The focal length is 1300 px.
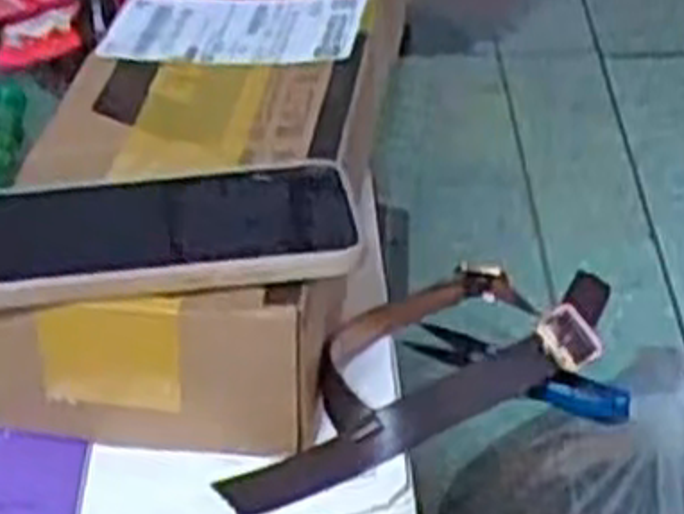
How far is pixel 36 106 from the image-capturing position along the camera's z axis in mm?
1079

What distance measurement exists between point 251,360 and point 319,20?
0.855 feet

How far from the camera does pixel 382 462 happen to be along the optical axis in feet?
1.600

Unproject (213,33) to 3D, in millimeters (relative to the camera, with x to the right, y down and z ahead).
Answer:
(-66, -115, 676)

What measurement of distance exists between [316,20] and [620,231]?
32.77 inches

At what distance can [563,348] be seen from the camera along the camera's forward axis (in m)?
0.526

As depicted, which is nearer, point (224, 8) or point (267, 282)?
point (267, 282)

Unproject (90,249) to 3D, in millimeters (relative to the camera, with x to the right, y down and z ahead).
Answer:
(-101, -3, 517)

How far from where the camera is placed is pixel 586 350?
0.521 meters

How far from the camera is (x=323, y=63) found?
63.9 cm

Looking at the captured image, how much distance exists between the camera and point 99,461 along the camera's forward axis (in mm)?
513

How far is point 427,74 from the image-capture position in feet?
6.163

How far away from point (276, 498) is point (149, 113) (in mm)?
216

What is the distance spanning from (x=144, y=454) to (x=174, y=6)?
0.287m

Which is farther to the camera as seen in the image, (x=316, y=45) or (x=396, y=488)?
(x=316, y=45)

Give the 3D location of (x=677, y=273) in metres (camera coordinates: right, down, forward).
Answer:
(0.368, 0.020, 1.471)

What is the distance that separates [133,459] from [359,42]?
10.29 inches

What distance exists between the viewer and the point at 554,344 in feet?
1.729

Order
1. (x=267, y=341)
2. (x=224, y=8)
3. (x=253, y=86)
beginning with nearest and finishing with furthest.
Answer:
(x=267, y=341) → (x=253, y=86) → (x=224, y=8)

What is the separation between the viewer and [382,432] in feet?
1.626

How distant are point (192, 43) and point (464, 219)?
907 millimetres

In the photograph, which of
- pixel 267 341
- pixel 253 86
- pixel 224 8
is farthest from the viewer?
pixel 224 8
